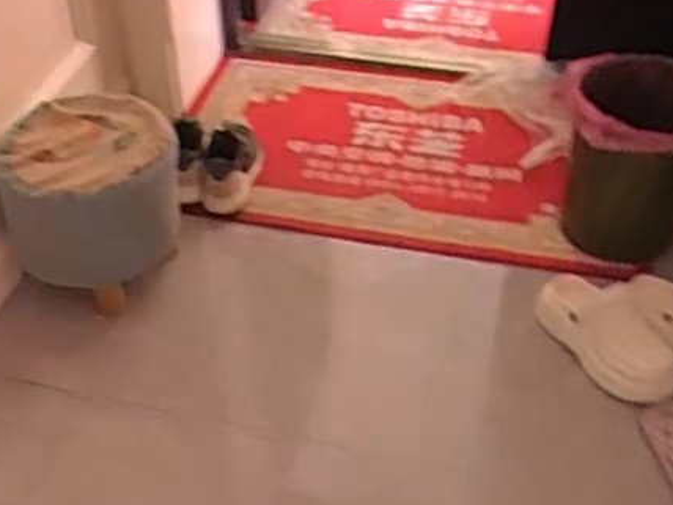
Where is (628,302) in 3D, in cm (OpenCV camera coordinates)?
(45.6, 7.9, 142.6)

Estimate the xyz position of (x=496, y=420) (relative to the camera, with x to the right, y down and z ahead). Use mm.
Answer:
(247, 261, 1405)

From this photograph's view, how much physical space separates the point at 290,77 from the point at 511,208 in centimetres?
61.4

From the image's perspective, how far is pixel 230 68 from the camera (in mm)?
2113

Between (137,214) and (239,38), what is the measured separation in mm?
1166

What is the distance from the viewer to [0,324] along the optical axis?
4.906ft

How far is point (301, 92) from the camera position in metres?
2.024

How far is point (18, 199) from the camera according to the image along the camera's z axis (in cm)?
143.1

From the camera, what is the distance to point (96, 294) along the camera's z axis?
1.524 meters

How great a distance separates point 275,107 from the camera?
2010 millimetres

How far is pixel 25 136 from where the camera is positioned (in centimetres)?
147.1

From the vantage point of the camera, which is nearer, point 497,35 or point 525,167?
point 525,167

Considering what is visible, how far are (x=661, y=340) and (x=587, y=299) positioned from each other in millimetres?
125

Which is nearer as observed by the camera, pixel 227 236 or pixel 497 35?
pixel 227 236

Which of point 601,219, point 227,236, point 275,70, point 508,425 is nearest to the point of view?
point 508,425

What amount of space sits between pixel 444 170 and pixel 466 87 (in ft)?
0.829

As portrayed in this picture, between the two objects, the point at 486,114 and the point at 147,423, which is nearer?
the point at 147,423

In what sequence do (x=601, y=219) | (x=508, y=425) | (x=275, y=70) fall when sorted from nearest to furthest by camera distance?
(x=508, y=425) < (x=601, y=219) < (x=275, y=70)

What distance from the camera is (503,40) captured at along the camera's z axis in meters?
2.343

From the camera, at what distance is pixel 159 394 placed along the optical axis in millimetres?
1451

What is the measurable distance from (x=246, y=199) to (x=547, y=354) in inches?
25.24

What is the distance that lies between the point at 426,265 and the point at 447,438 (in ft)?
1.247

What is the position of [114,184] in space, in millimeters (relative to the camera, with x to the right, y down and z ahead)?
(-351, -107, 1414)
